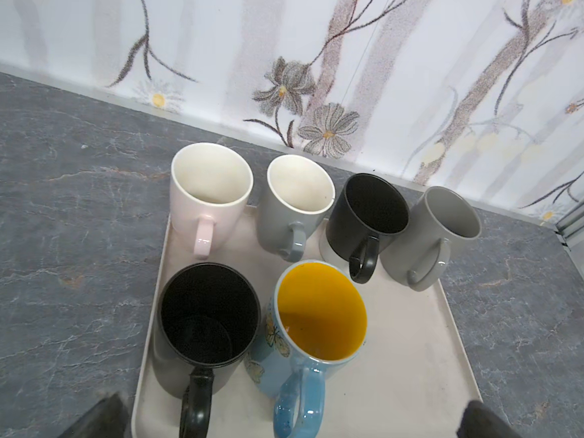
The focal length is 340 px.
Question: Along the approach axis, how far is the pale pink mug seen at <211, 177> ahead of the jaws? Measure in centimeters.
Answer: 29.0

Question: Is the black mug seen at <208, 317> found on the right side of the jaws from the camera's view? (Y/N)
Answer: N.

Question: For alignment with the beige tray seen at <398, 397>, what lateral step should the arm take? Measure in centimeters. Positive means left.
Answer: -12.0

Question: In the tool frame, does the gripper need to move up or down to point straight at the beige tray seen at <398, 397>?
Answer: down

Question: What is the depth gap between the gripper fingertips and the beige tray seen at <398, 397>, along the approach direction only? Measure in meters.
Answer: 0.185

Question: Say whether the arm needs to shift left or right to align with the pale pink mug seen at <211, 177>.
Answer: left

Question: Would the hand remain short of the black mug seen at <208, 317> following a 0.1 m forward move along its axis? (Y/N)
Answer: Y.

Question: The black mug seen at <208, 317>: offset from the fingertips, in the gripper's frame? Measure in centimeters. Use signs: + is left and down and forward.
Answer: [8.1, 14.3, 19.8]

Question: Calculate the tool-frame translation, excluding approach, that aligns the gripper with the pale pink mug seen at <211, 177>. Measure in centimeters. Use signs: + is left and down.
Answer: [8.5, 3.8]

